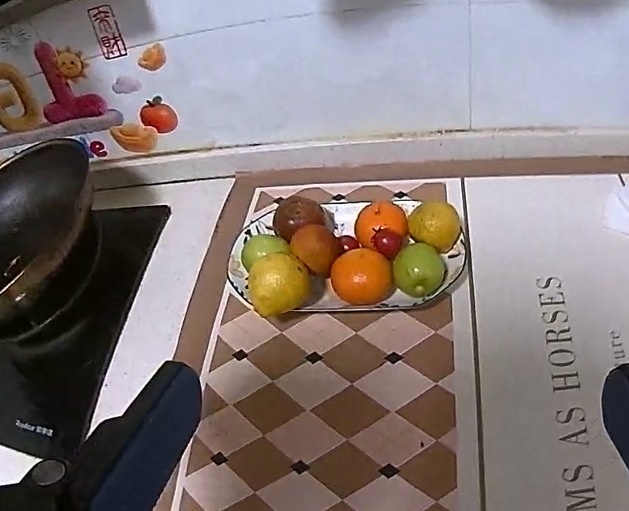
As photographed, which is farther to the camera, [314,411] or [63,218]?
[63,218]

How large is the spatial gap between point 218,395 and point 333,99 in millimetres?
394

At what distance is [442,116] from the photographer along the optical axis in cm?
62.6

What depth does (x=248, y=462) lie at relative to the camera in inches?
17.78

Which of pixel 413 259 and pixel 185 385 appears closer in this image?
pixel 185 385

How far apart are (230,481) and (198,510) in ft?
0.15

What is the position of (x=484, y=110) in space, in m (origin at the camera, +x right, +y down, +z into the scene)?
(0.221, -0.192, 0.607)

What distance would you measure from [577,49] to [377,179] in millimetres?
320

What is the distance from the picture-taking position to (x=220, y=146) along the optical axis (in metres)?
0.72

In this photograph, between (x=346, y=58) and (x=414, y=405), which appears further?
(x=346, y=58)

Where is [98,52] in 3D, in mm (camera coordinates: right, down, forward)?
(-316, -275, 614)

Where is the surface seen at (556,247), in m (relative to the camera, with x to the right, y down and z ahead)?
(0.281, -0.007, 0.532)

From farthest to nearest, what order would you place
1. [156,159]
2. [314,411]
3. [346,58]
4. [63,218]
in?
[156,159], [63,218], [346,58], [314,411]

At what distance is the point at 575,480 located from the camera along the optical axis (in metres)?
0.36

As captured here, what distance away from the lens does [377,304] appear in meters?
0.52

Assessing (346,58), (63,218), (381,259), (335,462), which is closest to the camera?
(335,462)

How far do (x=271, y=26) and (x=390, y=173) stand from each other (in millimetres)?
259

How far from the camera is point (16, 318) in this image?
0.52 meters

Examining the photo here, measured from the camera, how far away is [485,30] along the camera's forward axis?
518mm

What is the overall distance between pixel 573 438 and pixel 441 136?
0.42 m

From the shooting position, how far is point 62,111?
703 mm

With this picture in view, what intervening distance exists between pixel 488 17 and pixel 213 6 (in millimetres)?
333

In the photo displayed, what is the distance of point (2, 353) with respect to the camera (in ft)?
1.98
